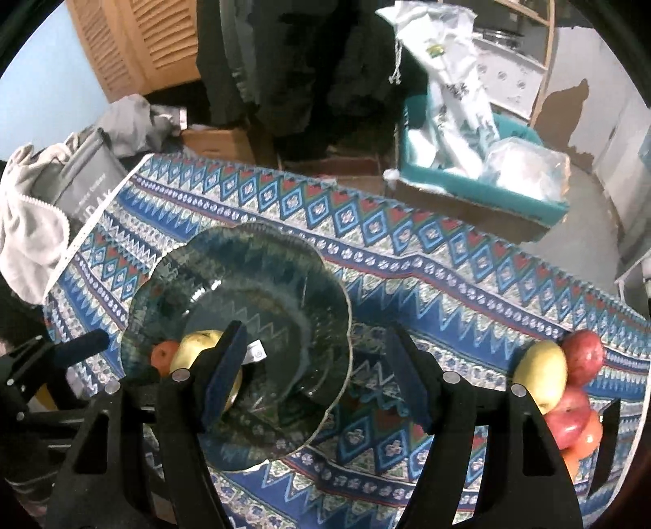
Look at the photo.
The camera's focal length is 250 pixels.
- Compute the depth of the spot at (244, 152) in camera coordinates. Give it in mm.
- That's 742 mm.
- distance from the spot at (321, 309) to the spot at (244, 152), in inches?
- Estimated: 27.5 in.
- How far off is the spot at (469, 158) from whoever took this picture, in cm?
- The camera is 36.3 cm from the spot at (469, 158).
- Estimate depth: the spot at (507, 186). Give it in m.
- Somewhere near 0.330 m.
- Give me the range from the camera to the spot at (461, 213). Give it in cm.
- 38.9 cm or so.
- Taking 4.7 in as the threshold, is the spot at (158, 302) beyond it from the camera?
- yes
